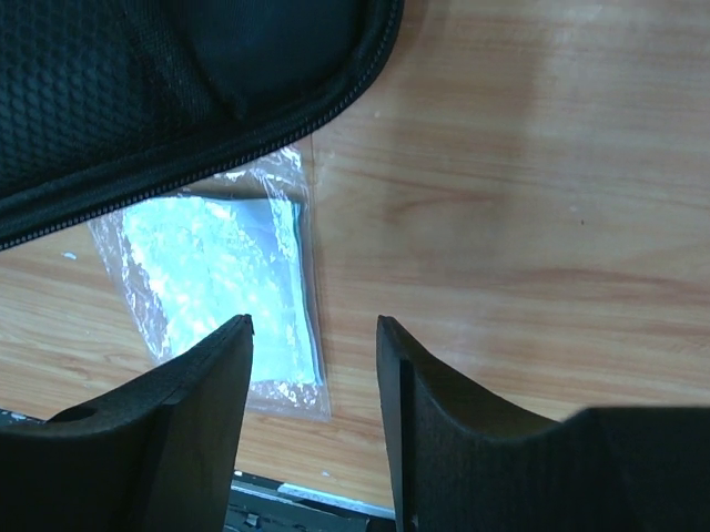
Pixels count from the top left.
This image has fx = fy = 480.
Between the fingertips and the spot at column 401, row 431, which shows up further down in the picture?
the spot at column 401, row 431
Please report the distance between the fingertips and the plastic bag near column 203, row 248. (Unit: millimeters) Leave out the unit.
59
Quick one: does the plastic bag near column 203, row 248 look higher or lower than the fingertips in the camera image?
higher
